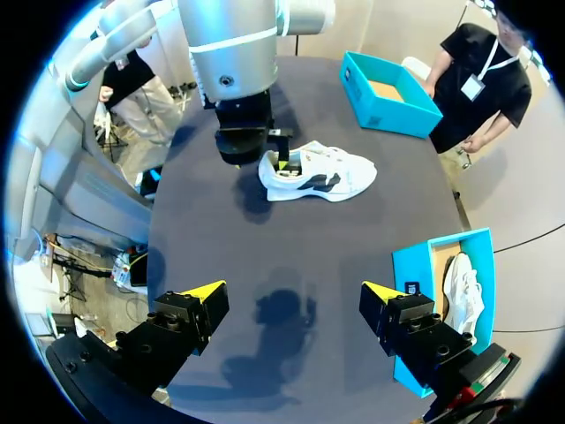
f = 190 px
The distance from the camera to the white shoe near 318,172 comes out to 370 millimetres.
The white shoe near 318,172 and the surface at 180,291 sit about 422 millimetres from each other.
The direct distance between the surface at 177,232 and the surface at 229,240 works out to 150 millimetres.
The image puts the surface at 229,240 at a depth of 411 millimetres.
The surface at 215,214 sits 428 millimetres from the camera.
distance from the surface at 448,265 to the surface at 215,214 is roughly 671 millimetres
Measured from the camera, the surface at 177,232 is 408 millimetres away.
